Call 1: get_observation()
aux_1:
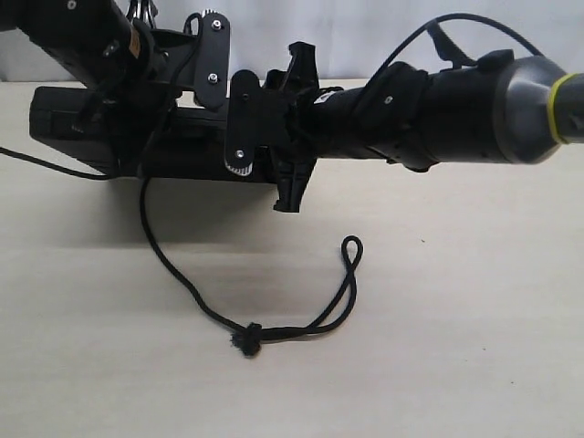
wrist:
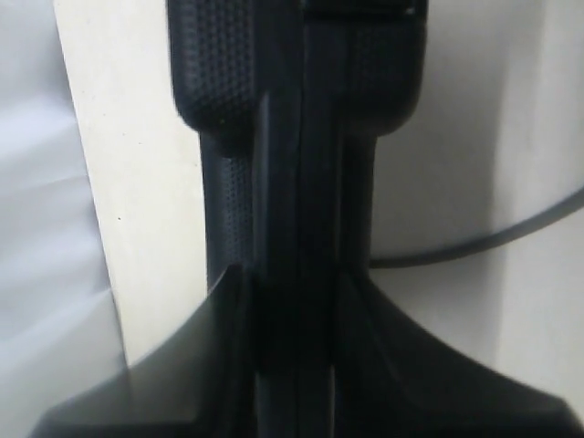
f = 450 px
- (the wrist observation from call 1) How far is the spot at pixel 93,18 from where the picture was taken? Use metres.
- ~0.396 metres
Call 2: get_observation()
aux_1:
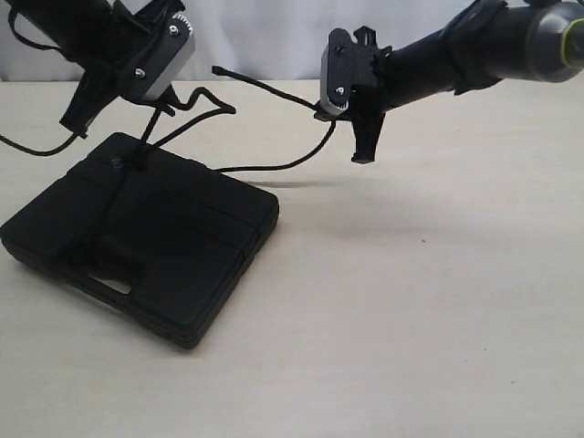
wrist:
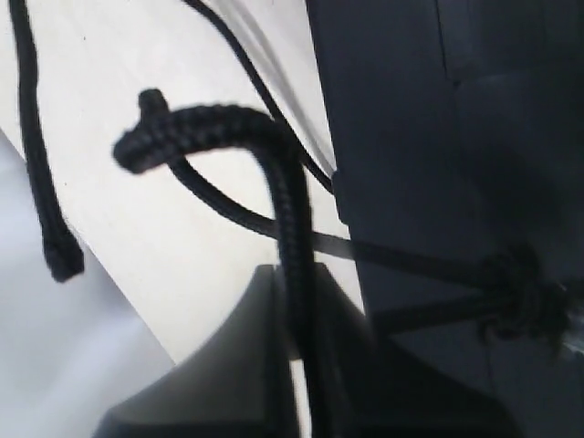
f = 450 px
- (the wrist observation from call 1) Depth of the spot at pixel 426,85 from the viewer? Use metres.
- ~0.262 metres
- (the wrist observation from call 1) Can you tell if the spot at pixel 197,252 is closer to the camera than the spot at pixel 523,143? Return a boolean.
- False
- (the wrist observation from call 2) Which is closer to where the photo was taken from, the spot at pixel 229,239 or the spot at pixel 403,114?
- The spot at pixel 403,114
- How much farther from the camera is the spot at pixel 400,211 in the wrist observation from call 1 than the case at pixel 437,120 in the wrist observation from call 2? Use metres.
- 0.093 metres
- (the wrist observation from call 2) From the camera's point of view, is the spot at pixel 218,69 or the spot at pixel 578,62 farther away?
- The spot at pixel 218,69
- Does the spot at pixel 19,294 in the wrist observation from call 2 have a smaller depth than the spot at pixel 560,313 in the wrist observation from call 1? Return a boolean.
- False
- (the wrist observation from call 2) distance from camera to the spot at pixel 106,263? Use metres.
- ~0.442 metres
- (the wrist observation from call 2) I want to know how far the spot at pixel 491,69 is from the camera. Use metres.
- ~0.183 metres
